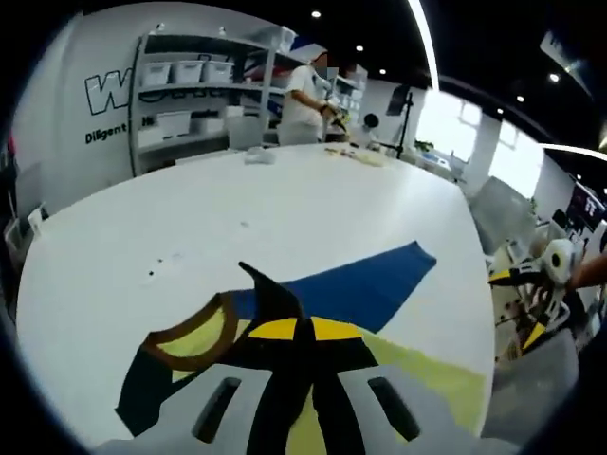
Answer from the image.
- Depth difference? the spot at [266, 181] vs. the spot at [448, 352]. Reply in plain English.
- The gap is 44.6 centimeters.
- Depth difference? the spot at [450, 262] vs. the spot at [352, 331]. Reply in plain English.
- The gap is 33.3 centimeters.
- Depth difference? the spot at [444, 178] vs. the spot at [151, 168]. Reply in plain English.
- The gap is 84.7 centimeters.
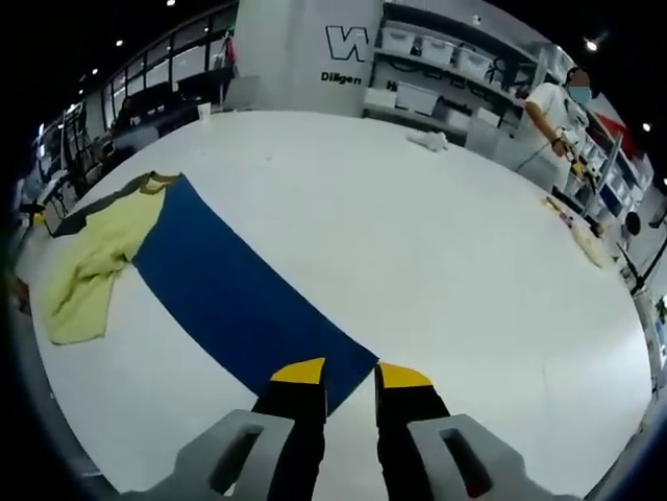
- Depth difference? the spot at [497, 122] vs. the spot at [325, 208]. Reply in plain English.
- The gap is 107.6 centimeters.
- Depth difference? the spot at [206, 134] vs. the spot at [249, 278]. Reply in plain English.
- The gap is 34.3 centimeters.
